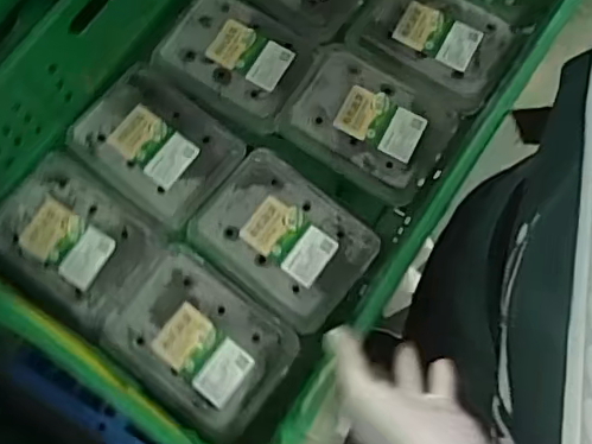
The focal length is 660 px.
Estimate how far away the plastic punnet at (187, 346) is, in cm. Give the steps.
Edges: (125, 295), (263, 404)
Real size ≈ 17.6 cm
Apparent size = √((263 − 125)² + (404 − 295)²) = 176 px
Distance from the camera = focal length × real size ÷ apparent size = 660 × 17.6 ÷ 176 = 66.0 cm
